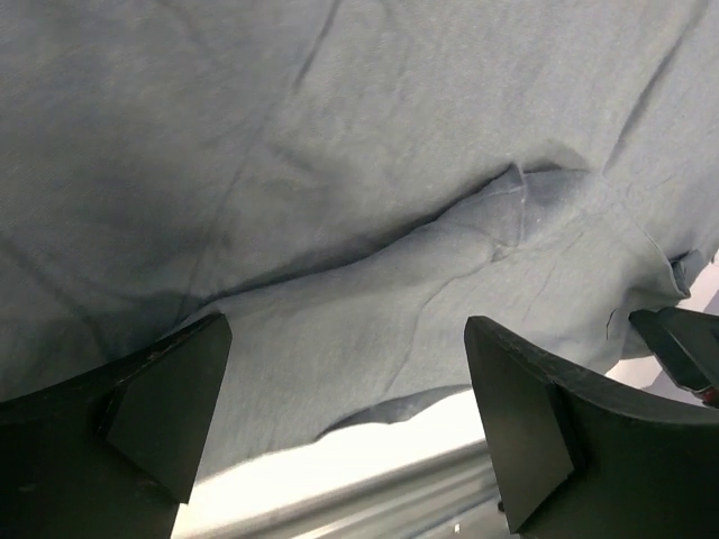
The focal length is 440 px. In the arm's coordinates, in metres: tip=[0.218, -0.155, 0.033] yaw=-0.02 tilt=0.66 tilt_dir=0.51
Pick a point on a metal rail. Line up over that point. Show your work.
Metal rail: at (371, 483)
Going straight down, the gripper lands at: (314, 293)
Error right in the picture ≈ 0.034 m
Error up in the picture ≈ -0.170 m
Picture right, in the arm's axes = (cos(yaw), sin(yaw)) = (cos(-0.02), sin(-0.02)) = (1.000, -0.020)
Picture up, in the arm's axes = (-sin(yaw), cos(yaw)) = (0.020, 1.000)
Move = error right × picture right + error up × picture up = 0.034 × (1.000, -0.020) + (-0.170) × (0.020, 1.000) = (0.031, -0.171) m
Goal = tip + move = (0.218, -0.155) + (0.031, -0.171) = (0.249, -0.326) m
Length of the move = √(0.031² + (-0.171)²) = 0.174 m
Lined up before the move (within 0.02 m)? 0.174 ≥ 0.02, so no
